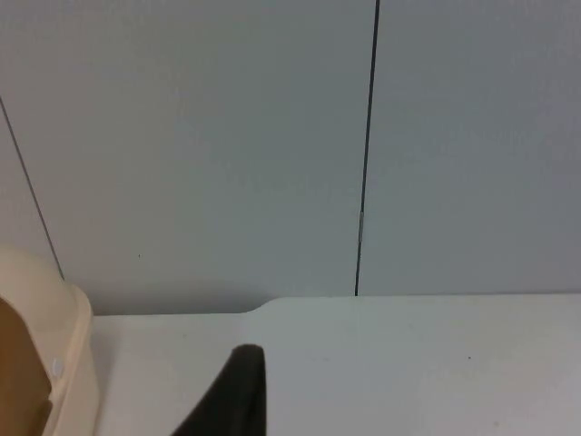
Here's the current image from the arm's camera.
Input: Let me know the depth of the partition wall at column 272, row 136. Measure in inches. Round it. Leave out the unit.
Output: 23
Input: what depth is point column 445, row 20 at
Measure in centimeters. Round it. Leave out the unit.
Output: 51
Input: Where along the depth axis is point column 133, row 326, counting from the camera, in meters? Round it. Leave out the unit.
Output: 0.71
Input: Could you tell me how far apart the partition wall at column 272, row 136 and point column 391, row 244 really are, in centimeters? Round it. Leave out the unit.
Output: 21
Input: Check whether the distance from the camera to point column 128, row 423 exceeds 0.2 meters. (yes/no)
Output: yes
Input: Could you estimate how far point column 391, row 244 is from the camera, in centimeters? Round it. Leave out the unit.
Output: 68
